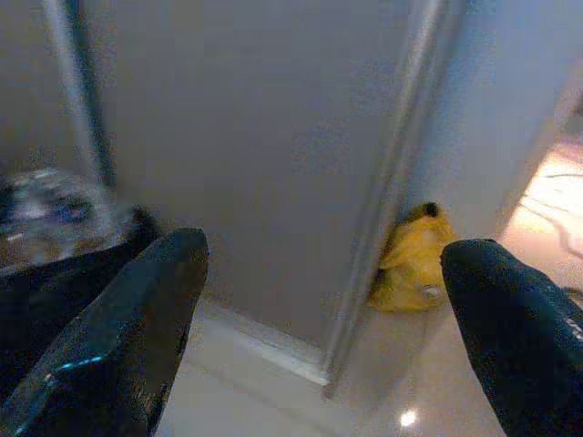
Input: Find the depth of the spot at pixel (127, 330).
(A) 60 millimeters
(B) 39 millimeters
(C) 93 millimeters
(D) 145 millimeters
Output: (A)
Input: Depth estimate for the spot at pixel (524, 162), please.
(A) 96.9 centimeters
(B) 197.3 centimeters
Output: (A)
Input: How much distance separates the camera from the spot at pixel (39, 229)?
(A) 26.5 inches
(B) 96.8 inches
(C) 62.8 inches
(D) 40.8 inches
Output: (A)
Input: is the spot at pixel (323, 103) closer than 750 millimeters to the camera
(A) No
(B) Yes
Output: (B)
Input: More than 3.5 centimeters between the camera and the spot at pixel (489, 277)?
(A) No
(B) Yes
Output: (B)
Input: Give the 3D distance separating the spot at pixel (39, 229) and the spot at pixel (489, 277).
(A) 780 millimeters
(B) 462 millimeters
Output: (A)
